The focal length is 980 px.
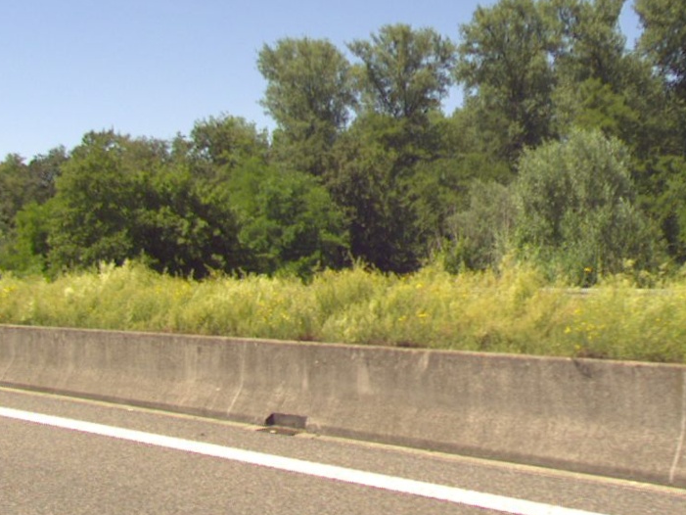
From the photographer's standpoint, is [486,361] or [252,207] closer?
[486,361]

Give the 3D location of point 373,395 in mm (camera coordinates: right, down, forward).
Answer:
(289, 1225, 8929)

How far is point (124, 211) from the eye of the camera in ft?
198

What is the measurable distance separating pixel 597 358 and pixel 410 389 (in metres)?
1.90

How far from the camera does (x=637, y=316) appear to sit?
8.02 metres

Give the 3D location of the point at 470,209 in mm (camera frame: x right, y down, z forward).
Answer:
(9916, -3645, 75039)

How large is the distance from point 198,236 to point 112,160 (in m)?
6.90

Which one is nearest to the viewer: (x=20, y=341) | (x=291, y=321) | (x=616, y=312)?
(x=616, y=312)

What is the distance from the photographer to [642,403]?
7015 mm

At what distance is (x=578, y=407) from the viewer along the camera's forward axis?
7476 mm

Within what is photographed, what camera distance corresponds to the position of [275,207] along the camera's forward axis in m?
74.5

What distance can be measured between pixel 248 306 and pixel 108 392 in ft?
7.32

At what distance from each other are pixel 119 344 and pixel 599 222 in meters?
24.6

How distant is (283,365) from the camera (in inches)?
386

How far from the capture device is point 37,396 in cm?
1282

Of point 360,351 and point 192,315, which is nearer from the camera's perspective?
point 360,351

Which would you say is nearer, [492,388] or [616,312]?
[492,388]

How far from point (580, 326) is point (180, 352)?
497 cm

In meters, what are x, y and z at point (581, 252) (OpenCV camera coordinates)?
(8.39, -0.18, 33.84)

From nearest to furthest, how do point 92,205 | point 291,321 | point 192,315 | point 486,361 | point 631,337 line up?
1. point 631,337
2. point 486,361
3. point 291,321
4. point 192,315
5. point 92,205

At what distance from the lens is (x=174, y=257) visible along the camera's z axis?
207ft

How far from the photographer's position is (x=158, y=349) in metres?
11.4

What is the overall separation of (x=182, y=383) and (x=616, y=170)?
2710 cm
